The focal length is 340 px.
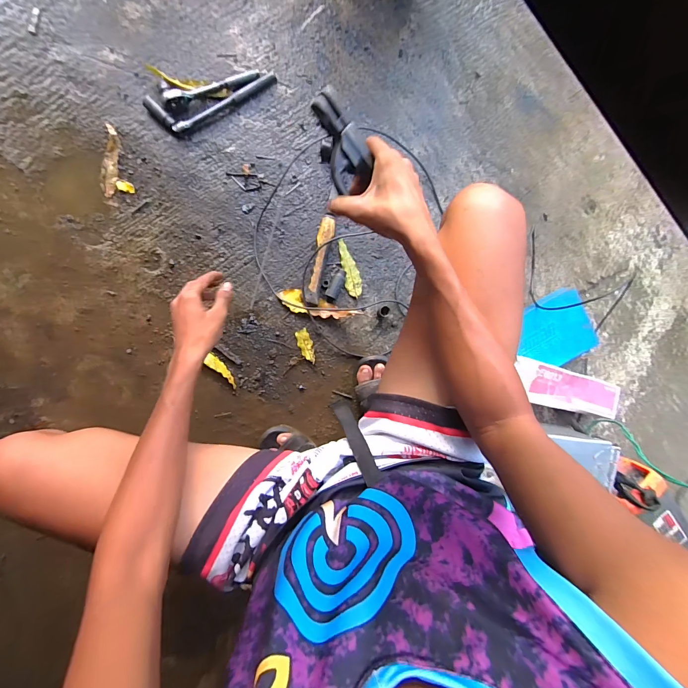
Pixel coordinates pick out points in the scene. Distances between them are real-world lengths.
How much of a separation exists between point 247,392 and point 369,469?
378 mm

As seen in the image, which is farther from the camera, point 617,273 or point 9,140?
point 617,273

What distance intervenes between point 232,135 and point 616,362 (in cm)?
103.2

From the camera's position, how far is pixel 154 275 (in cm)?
67.5

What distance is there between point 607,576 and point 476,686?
0.326 ft

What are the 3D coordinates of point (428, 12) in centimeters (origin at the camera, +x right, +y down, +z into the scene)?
(18.1, -71.4, 73.2)

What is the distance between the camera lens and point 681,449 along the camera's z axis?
2.990 ft

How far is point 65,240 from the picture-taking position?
0.650 meters

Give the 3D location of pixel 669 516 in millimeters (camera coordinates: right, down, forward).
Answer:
(669, 355, 700)

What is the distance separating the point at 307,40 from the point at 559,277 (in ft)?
2.464

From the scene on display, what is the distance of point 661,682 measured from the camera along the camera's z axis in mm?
151

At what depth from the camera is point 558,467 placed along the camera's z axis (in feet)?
0.954

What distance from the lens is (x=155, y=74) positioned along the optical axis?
643 mm

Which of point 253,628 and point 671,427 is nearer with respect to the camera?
point 253,628

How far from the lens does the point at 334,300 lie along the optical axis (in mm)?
725

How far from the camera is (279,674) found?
221mm

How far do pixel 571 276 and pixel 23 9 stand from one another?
1.223m

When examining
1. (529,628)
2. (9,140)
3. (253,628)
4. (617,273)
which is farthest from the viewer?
(617,273)

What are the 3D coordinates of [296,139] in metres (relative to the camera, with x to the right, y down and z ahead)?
(-0.097, -0.419, 0.698)

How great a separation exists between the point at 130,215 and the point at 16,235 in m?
0.204

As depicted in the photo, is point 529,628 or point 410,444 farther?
point 410,444

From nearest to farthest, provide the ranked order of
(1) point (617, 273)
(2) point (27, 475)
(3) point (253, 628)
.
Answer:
(3) point (253, 628) < (2) point (27, 475) < (1) point (617, 273)

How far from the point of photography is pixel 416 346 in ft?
1.435
